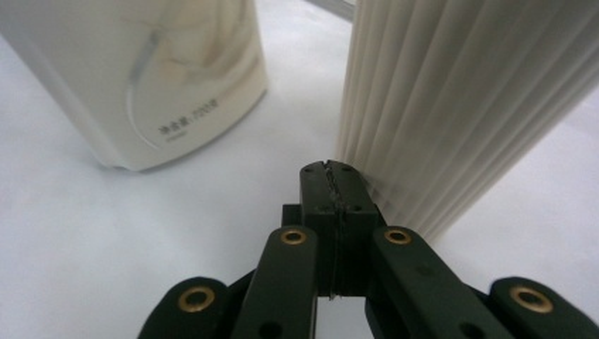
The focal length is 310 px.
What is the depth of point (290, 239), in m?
0.072
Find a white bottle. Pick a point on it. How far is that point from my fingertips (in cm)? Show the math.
Where the fingertips would meet: at (323, 187), depth ≈ 11.2 cm
White bottle: at (146, 65), depth ≈ 11.1 cm
Ahead = object depth - fingertip depth = 11.1 - 11.2 = -0.1 cm
Right of the fingertips ≈ -6.4 cm
Down from the fingertips ≈ -4.4 cm
Total distance = √(ahead² + right² + down²) = √((-0.1)² + (-6.4)² + (-4.4)²) = 7.8 cm
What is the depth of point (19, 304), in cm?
12.0
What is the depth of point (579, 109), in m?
0.170
